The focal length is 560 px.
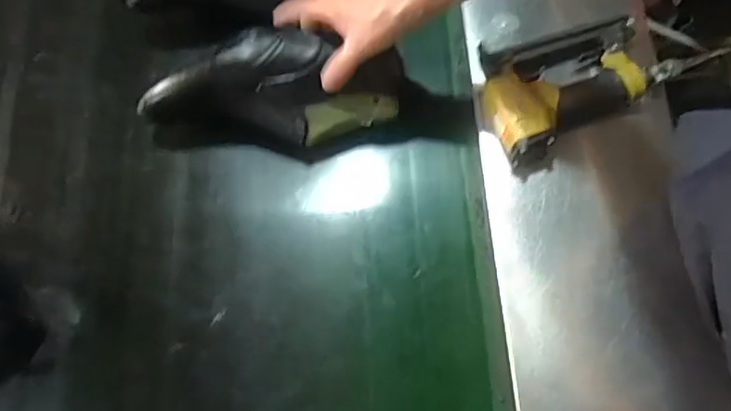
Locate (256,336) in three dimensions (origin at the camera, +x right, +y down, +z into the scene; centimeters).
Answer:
(-11.2, 13.6, 58.9)

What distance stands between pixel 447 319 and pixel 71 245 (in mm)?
429

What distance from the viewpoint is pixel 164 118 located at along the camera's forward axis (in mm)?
641

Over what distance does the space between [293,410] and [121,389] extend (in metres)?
0.178

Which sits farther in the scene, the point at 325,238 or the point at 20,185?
the point at 20,185

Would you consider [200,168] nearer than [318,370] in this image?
No

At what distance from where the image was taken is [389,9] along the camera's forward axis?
52.1cm

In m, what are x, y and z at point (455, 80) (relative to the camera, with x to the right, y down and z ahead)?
(0.111, -0.154, 0.679)

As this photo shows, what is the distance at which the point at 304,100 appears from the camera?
1.994 feet

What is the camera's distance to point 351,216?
0.639 m

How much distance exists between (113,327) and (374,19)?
42.3 centimetres

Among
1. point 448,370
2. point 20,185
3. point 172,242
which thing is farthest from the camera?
point 20,185

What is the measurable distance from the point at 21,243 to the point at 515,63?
1.924ft

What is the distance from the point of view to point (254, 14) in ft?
2.228

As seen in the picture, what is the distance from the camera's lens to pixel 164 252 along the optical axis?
62.9 centimetres

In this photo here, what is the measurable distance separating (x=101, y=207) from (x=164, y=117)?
12.9 cm

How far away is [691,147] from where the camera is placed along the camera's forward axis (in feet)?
1.985

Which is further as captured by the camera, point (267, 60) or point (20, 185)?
point (20, 185)

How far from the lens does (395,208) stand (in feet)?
2.103

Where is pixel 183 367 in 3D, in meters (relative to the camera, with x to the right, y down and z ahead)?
(-0.184, 0.165, 0.584)

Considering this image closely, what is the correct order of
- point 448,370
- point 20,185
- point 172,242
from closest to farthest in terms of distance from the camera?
point 448,370, point 172,242, point 20,185

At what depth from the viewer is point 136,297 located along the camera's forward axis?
0.623 m

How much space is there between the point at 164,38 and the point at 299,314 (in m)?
0.371
